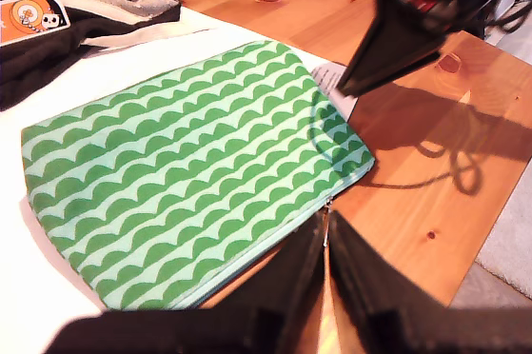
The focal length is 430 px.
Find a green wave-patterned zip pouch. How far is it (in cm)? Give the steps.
Pixel: (182, 155)
Edges: (61, 254), (306, 68)
Span in the image = √((306 - 61)² + (254 - 68)²) = 308 px
Actual span ≈ 21.8 cm
Distance from the camera = focal length × actual span / span in the image = 430 × 21.8 / 308 = 30.4 cm
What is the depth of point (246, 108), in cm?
33.0
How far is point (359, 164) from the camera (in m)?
0.344
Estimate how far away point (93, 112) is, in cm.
27.4
